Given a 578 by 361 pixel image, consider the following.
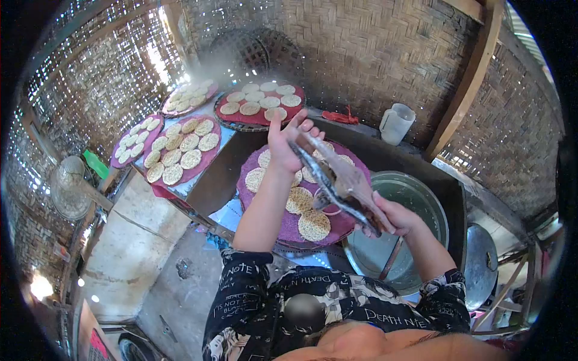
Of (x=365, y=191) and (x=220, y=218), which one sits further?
(x=220, y=218)

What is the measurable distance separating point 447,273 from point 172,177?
0.777 m

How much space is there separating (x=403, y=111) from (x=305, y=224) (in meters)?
0.643

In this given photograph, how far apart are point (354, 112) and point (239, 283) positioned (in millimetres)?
835

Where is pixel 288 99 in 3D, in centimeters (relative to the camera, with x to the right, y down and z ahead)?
(-0.2, -32.9, 68.7)

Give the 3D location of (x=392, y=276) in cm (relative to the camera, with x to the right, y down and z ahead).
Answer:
(37.5, 34.6, 52.9)

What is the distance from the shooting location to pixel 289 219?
0.475m

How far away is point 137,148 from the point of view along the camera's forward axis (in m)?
0.605

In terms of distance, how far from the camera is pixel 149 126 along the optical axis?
69.4 cm

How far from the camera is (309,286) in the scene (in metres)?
0.303

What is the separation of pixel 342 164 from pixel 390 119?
525mm

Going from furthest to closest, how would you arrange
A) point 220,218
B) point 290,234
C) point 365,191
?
point 220,218
point 290,234
point 365,191

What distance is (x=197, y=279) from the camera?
121.0cm

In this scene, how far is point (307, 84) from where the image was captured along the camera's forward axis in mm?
793

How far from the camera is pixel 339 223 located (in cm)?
45.6

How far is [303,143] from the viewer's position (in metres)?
0.354

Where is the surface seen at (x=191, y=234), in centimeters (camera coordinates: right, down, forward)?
(-85.6, 46.3, 141.3)

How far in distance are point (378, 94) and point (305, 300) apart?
2.571 feet

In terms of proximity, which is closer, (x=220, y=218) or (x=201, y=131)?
(x=201, y=131)

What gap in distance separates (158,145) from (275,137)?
22.70 inches

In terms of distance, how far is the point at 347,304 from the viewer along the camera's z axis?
9.56 inches

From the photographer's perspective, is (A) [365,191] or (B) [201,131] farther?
(B) [201,131]

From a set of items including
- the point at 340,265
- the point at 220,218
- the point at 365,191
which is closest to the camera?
the point at 365,191
